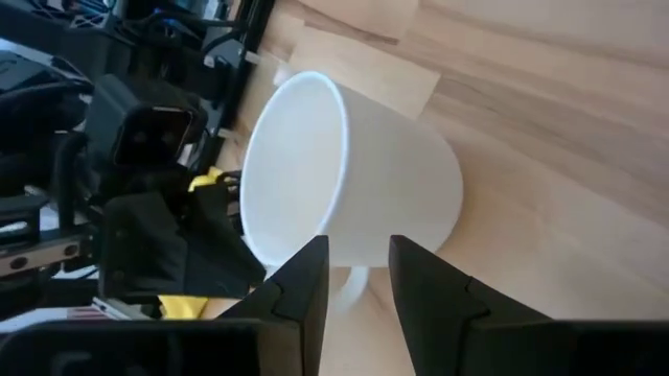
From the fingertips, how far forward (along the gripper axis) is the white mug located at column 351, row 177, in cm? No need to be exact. Still 2cm.
